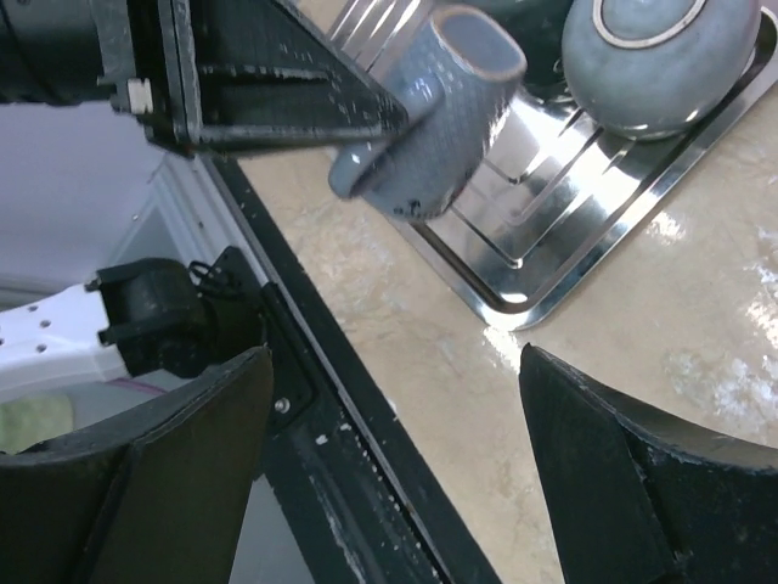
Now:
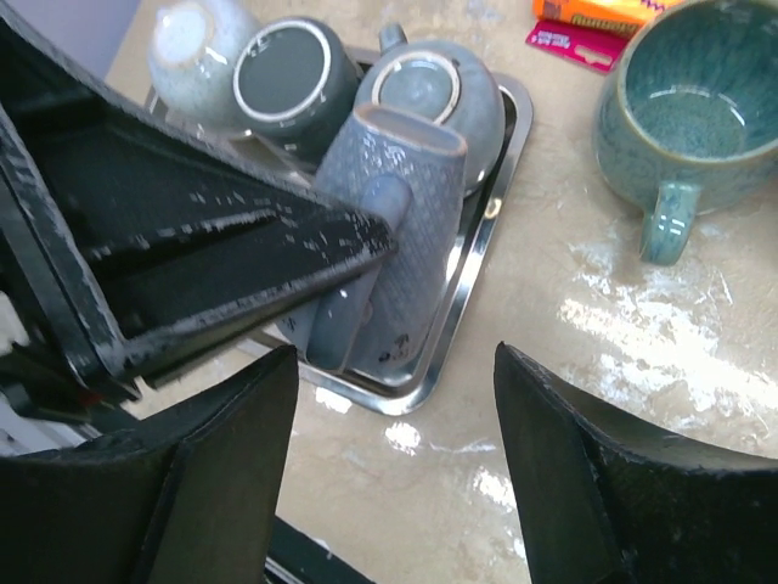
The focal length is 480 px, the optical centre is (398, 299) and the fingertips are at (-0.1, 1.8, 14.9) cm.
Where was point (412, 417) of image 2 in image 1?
[510, 336]
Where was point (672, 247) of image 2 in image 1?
out of view
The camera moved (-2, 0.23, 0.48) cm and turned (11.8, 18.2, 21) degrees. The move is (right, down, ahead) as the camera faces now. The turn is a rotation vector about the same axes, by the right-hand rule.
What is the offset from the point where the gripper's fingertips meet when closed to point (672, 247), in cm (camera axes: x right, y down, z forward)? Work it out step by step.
Match in image 1: out of view, so can't triangulate
Depth ≈ 24.5 cm
Right of the camera ≈ 14.2 cm
Down from the camera ≈ -2.7 cm
From the fingertips = (right, down, depth) - fingertips = (14.2, -2.7, 24.5) - (-0.1, 1.8, 14.9) = (14.3, -4.5, 9.6) cm
Is that point where the fingertips would close? no
